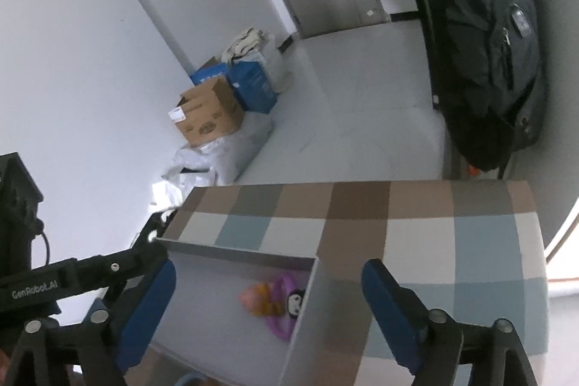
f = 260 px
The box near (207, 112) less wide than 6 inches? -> No
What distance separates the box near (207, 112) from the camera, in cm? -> 108.2
